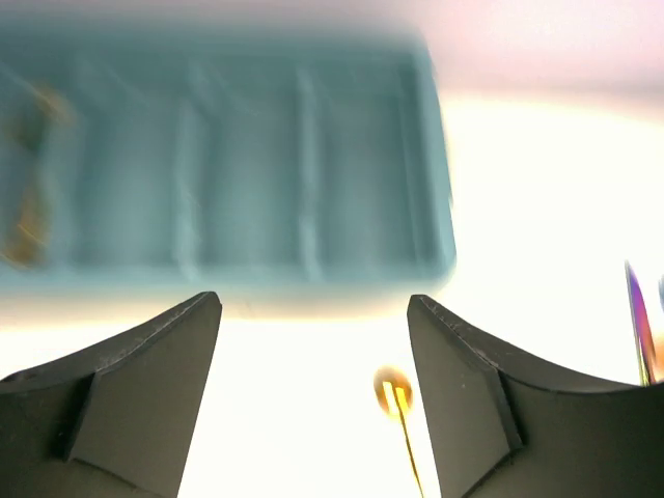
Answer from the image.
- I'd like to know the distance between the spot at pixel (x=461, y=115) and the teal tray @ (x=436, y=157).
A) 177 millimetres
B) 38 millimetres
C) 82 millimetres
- A
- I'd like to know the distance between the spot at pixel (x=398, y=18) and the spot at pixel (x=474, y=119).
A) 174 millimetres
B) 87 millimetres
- A
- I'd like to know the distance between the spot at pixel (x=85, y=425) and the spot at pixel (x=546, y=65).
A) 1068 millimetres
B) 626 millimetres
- B
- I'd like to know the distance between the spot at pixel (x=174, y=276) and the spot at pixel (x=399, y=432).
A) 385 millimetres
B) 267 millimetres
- B
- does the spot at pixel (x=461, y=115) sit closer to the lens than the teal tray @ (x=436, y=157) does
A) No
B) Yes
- A
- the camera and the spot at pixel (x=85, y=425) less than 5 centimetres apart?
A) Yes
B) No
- B
